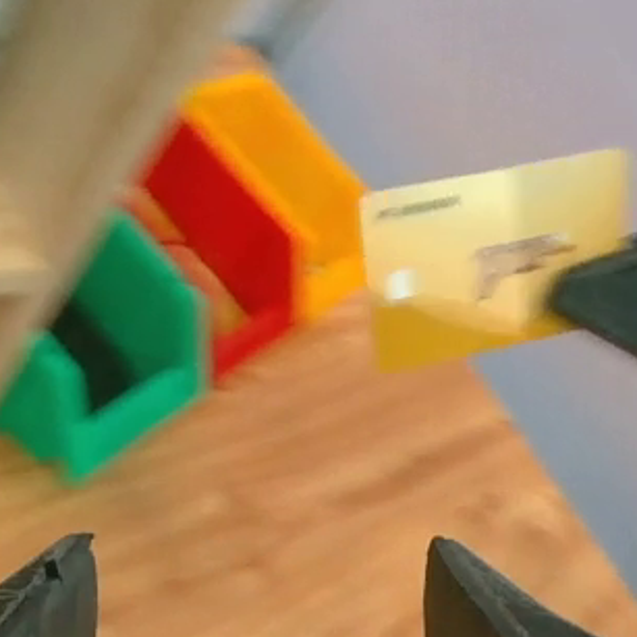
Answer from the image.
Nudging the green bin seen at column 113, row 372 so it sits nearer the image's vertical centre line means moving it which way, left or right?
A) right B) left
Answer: A
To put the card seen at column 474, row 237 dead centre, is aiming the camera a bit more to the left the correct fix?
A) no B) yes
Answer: A
